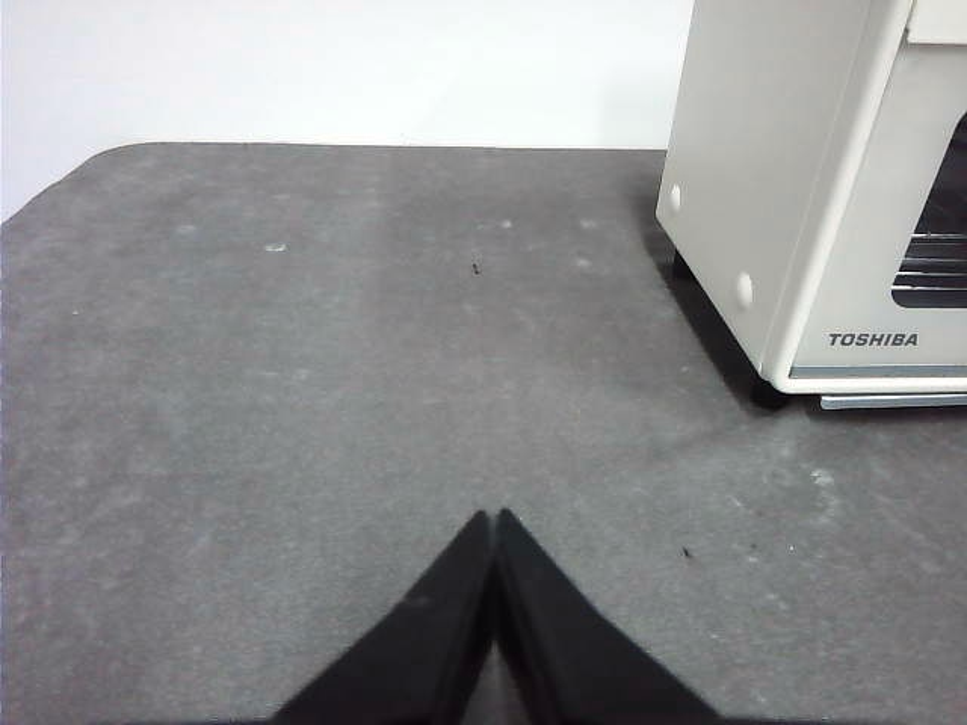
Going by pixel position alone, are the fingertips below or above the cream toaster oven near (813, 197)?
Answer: below
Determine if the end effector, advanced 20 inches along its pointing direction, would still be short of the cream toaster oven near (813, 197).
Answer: nope
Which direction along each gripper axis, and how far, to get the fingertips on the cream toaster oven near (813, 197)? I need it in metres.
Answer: right 0.126 metres, up 0.037 metres, forward 0.177 metres
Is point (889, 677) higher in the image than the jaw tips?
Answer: nope
